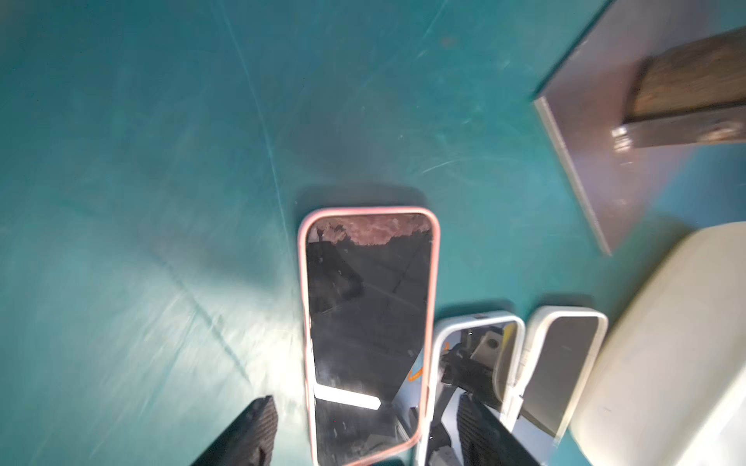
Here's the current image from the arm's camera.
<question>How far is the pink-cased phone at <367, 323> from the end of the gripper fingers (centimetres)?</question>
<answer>5.8 cm</answer>
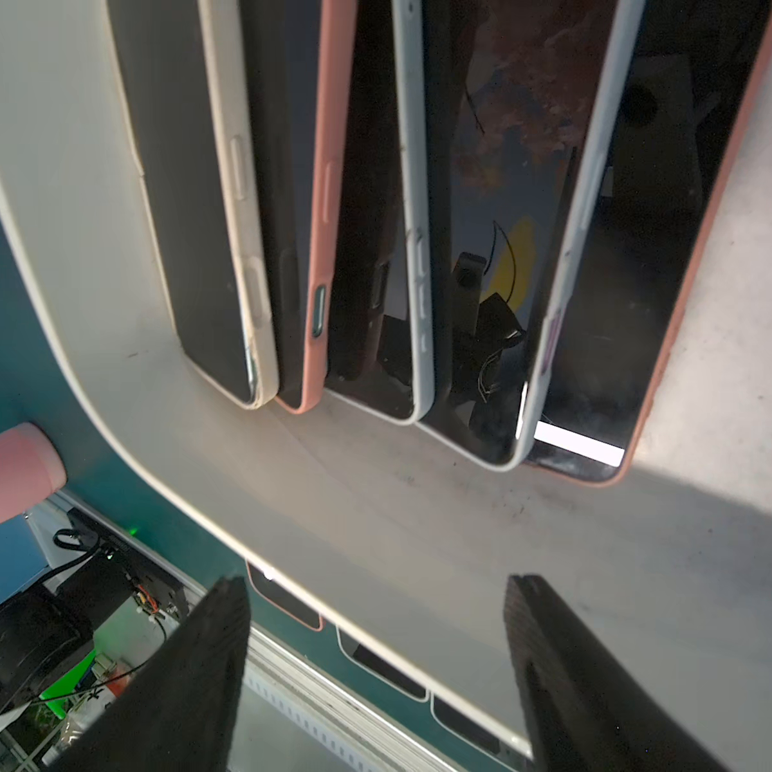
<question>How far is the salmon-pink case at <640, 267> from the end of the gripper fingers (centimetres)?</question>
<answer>11.5 cm</answer>
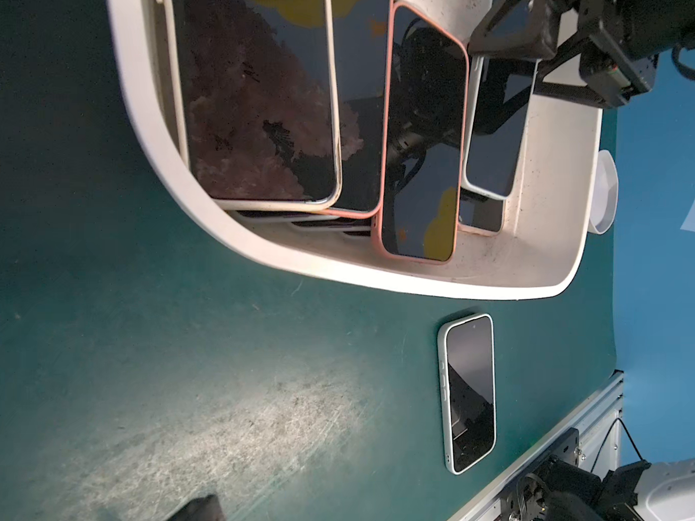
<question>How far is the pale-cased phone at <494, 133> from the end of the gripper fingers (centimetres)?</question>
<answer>28.4 cm</answer>
